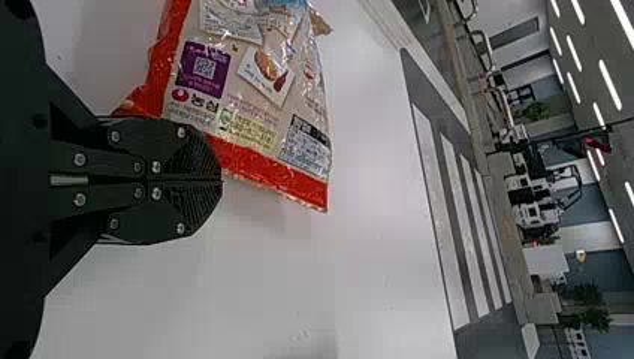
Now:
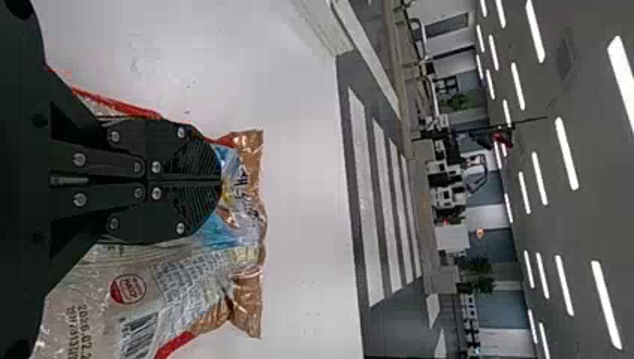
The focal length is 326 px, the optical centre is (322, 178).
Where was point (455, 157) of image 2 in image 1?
[539, 171]
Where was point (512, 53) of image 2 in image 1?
[596, 50]
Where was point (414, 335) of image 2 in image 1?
out of view
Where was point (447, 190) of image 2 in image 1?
[533, 207]
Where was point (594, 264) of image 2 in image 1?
out of view
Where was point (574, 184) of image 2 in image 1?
out of view
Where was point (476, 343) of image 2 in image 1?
out of view
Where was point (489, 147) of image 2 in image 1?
[581, 155]
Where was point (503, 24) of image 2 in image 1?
[582, 21]
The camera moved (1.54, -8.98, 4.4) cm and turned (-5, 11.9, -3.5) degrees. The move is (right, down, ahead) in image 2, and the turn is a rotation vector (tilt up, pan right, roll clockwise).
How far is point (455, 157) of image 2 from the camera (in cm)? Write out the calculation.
Same point in image 1: (539, 171)
Lens distortion: small
With the camera's turn undone = (539, 171) rotated by (5, -11.9, 3.5) degrees = (453, 155)
Parallax in x = 453 - 455 = -2 px, too small to triangulate
Depth: about 979.5 cm
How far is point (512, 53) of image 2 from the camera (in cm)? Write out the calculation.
Same point in image 1: (596, 50)
Lens distortion: small
With the camera's turn undone = (596, 50) rotated by (5, -11.9, 3.5) degrees = (510, 50)
Parallax in y = 50 - 53 = -3 px, too small to triangulate
Depth: about 821.2 cm
